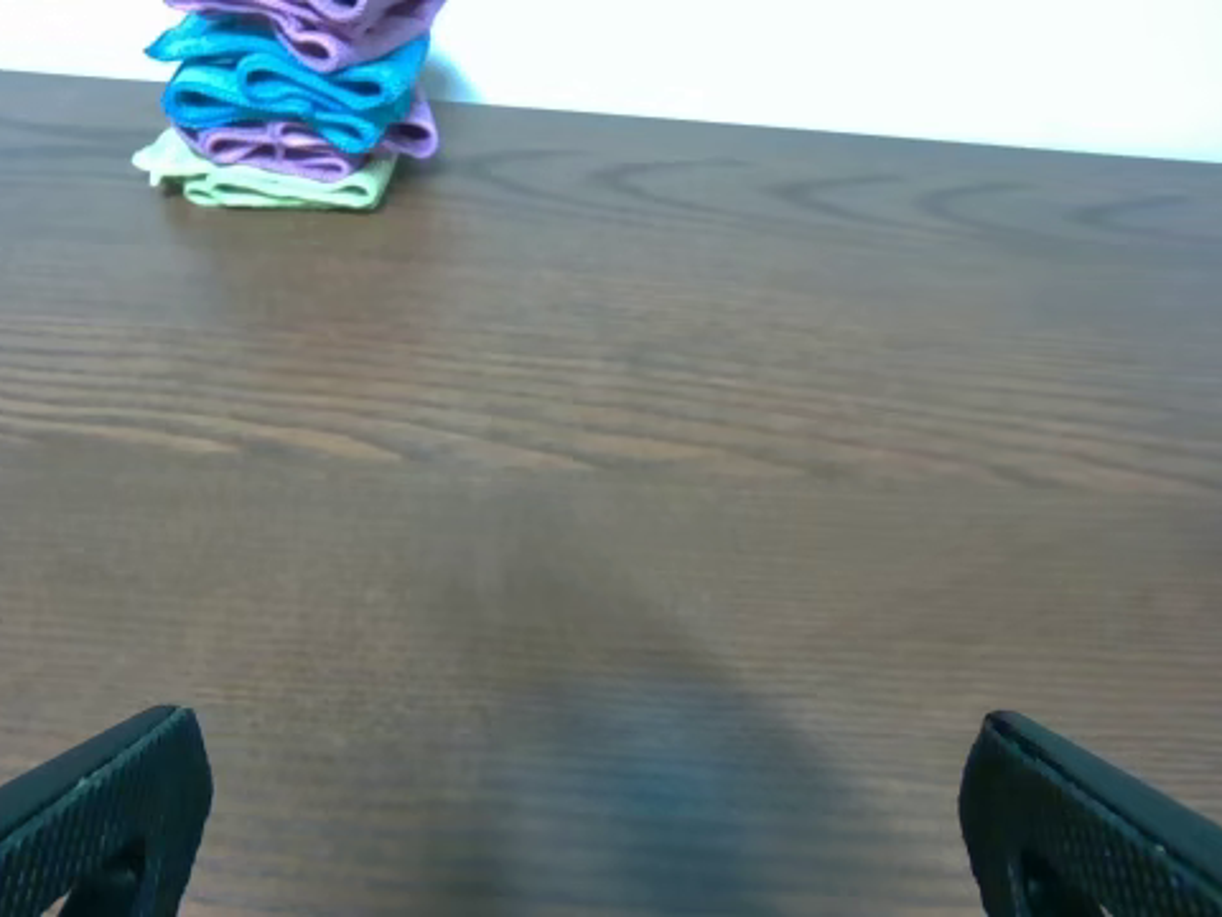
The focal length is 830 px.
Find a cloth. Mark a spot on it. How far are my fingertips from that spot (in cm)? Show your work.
Where the fingertips would meet: at (570, 752), depth ≈ 9.5 cm
Cloth: at (220, 187), depth ≈ 43.7 cm
Ahead = object depth - fingertip depth = 43.7 - 9.5 = 34.2 cm
Right of the fingertips ≈ -19.0 cm
Down from the fingertips ≈ -17.9 cm
Straight-line distance = √(ahead² + right² + down²) = √(34.2² + (-19.0)² + (-17.9)²) = 43.0 cm
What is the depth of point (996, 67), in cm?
57.6
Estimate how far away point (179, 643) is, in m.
0.255
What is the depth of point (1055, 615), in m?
0.292
